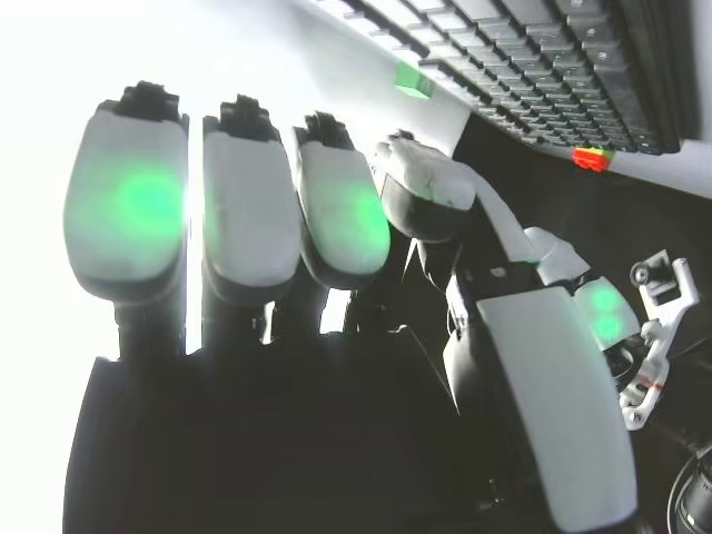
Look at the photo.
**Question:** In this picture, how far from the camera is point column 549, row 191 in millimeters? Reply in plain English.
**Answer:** About 535 mm.

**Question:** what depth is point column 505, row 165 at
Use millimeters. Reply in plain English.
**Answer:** Roughly 564 mm.

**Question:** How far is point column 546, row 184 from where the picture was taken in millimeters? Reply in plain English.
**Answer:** The depth is 536 mm.

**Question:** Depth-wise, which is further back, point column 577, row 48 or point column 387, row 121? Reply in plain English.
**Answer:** It would be point column 387, row 121.

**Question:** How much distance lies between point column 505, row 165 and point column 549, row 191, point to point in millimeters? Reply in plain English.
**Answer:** About 80 mm.

